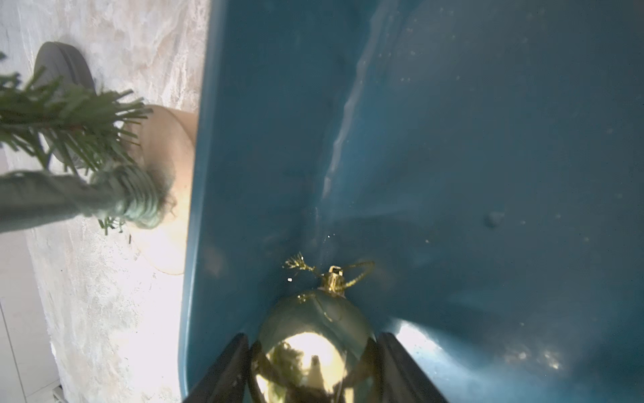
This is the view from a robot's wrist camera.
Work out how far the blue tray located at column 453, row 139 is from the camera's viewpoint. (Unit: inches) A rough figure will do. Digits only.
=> 3
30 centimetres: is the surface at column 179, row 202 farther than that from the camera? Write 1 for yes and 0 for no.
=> 0
